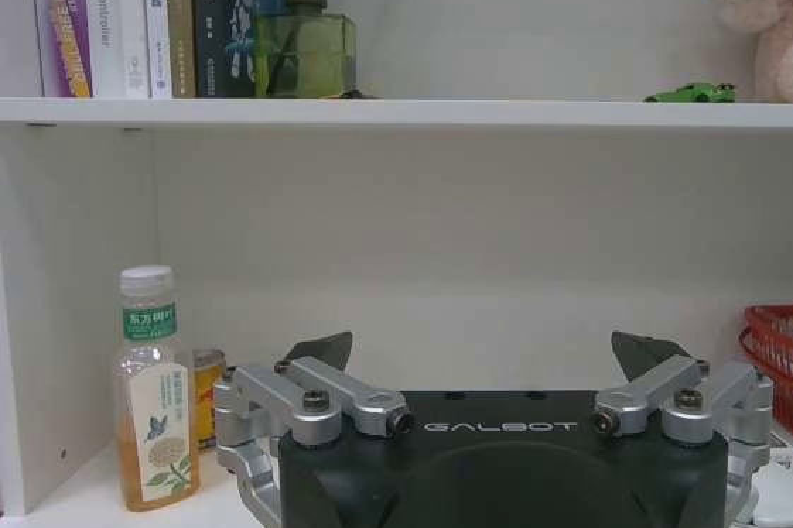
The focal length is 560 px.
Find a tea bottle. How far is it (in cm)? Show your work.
Location: (153, 393)
Edge pixels: (147, 265), (161, 506)
Size in the image = √((161 − 147)² + (506 − 265)²) = 241 px
Actual size ≈ 20.8 cm
Distance = focal length × actual size / size in the image = 560 × 20.8 / 241 = 48.3 cm
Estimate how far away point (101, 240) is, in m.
0.570
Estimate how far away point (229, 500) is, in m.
0.495
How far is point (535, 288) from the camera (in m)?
0.696
